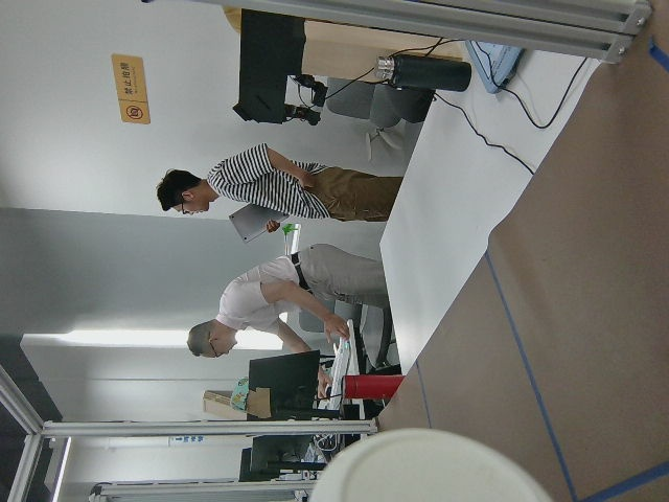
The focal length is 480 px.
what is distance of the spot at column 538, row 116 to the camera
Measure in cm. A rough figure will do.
87 centimetres.
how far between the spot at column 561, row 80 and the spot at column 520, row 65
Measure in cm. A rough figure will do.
15 centimetres.
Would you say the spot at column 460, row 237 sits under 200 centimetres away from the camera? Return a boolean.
True
